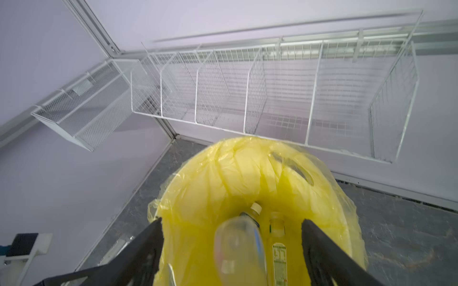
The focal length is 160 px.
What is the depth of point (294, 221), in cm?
39.5
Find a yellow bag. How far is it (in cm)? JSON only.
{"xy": [245, 170], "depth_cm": 36.1}
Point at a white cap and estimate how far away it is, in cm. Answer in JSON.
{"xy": [256, 207], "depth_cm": 44.7}
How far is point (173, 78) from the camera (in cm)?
53.3
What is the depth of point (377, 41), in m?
0.236
